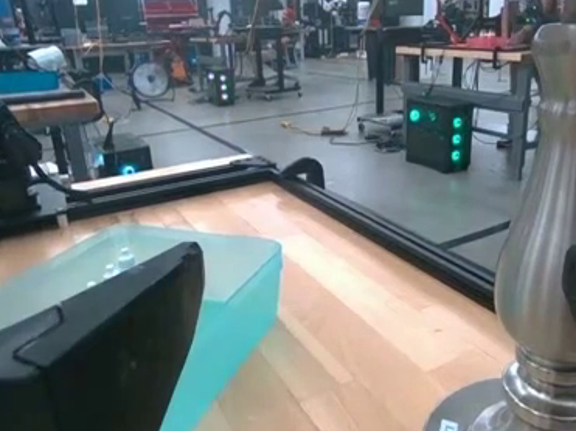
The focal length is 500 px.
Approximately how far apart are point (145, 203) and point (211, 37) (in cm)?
478.7

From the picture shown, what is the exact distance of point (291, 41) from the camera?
18.443 feet

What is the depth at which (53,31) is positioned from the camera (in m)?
4.471

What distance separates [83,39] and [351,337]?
501.9 cm

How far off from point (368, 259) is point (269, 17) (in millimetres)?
5353

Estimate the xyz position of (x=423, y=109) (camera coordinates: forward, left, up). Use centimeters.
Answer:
(377.9, -104.5, 82.1)

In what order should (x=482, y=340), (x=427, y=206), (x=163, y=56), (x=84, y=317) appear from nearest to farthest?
(x=84, y=317)
(x=482, y=340)
(x=427, y=206)
(x=163, y=56)

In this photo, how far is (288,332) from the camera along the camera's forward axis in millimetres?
438

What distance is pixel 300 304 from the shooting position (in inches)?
18.89

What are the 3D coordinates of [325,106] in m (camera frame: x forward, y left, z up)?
(5.365, -0.409, 1.177)

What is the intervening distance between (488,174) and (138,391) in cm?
381.7

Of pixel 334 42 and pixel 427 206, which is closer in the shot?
pixel 427 206

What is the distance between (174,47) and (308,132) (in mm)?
1721

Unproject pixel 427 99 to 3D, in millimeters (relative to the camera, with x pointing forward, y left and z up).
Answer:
(3749, -1074, 887)

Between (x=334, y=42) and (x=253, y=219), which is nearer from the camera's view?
(x=253, y=219)

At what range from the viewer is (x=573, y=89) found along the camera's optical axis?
0.587ft

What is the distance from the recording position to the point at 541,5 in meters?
3.308

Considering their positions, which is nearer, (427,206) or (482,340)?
(482,340)

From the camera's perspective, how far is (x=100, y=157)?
3.088 meters

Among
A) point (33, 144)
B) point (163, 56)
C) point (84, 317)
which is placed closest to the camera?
point (84, 317)

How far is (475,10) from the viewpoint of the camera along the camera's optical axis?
12.251ft

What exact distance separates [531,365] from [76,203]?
650mm

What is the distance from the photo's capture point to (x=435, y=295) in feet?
1.553
